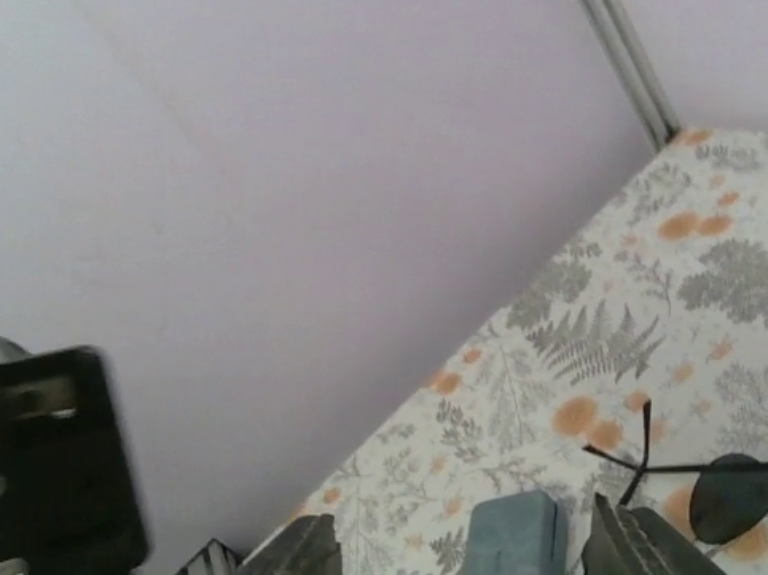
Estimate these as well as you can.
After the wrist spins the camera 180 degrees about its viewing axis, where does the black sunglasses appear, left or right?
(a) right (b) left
b
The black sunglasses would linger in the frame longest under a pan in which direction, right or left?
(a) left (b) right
b
